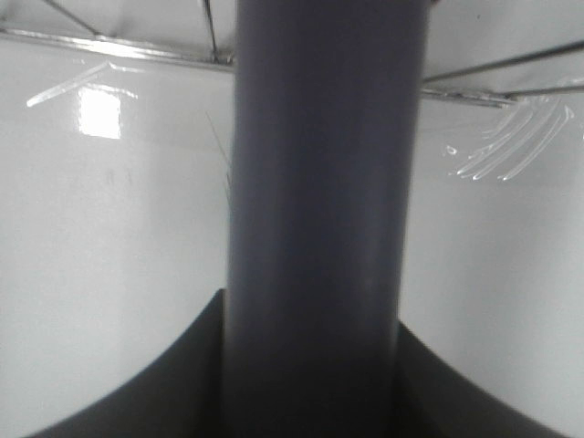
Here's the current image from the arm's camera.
From the spot at pixel <552, 320>, how far is the spot at pixel <425, 189> (centimeters)? Reply in plain English.
The estimated distance from the spot at pixel <425, 189> to the spot at pixel <552, 320> is 9.2 cm.

I want to know how far the spot at pixel <552, 320> is from the camera. Measure in centimeters. Reply in plain English.
The spot at pixel <552, 320> has a depth from the camera of 21.6 cm.

What is the distance between the camera and the spot at pixel <425, 189> (centimeters)? Reply in plain English.
Along the camera's viewing axis, the spot at pixel <425, 189> is 19.3 cm out.

